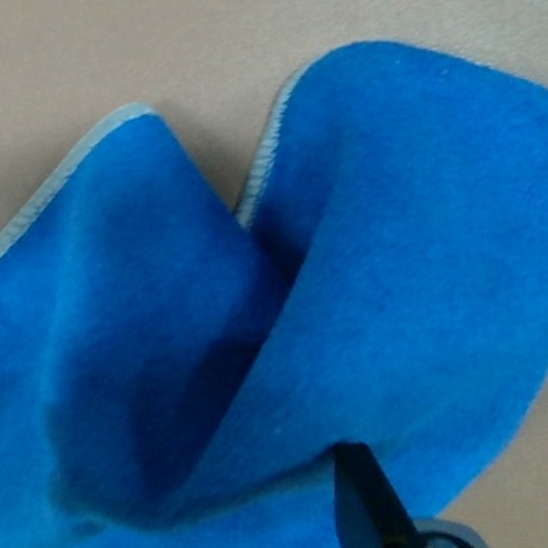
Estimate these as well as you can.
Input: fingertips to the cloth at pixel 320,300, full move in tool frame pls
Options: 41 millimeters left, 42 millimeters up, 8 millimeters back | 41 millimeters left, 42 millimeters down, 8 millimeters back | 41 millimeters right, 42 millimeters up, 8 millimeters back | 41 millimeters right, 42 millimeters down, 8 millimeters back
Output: 41 millimeters right, 42 millimeters up, 8 millimeters back
